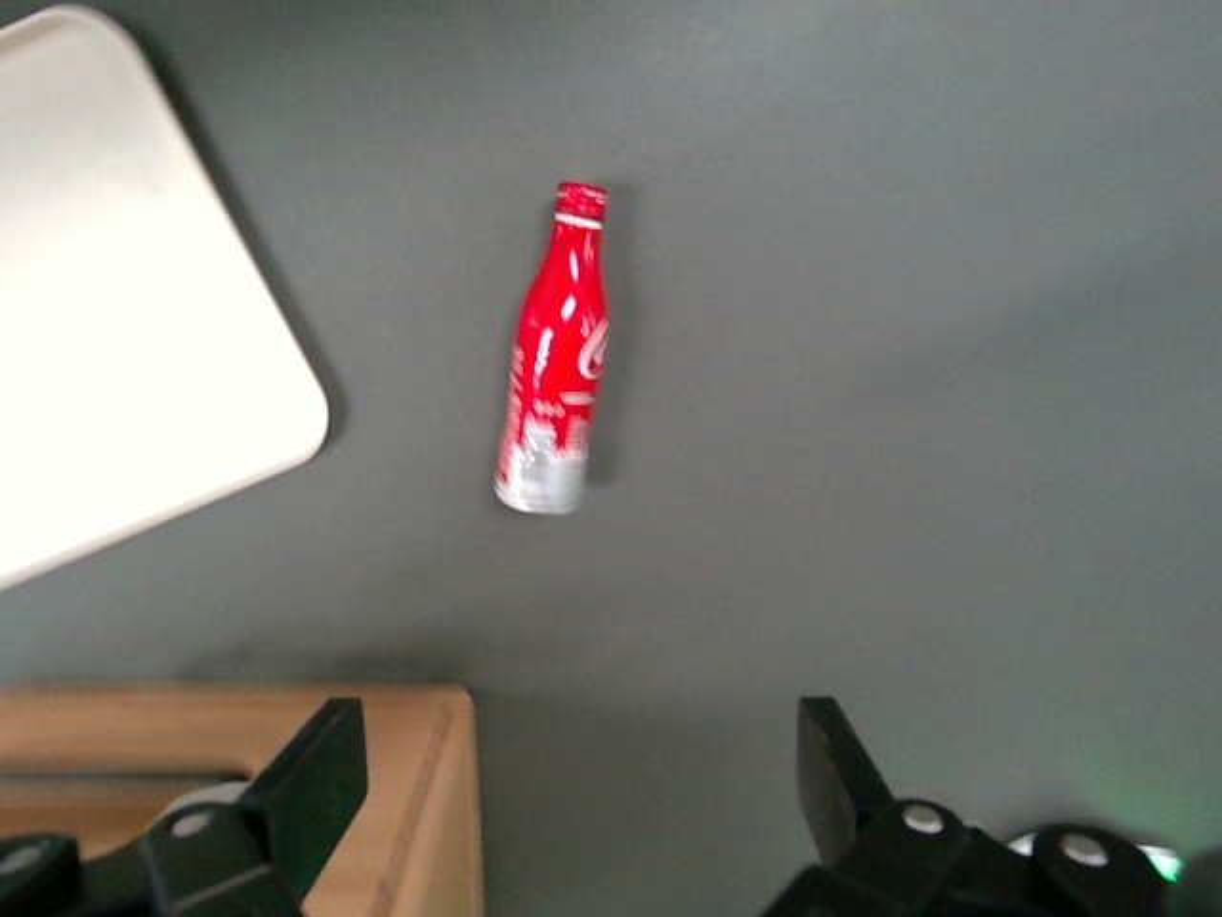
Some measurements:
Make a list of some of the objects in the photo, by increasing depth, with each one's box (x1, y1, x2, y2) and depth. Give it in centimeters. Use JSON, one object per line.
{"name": "wooden box", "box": [0, 684, 483, 917], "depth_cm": 39.6}
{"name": "red coca-cola bottle", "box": [495, 183, 607, 514], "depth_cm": 41.5}
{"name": "white plastic tray", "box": [0, 8, 327, 588], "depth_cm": 44.4}

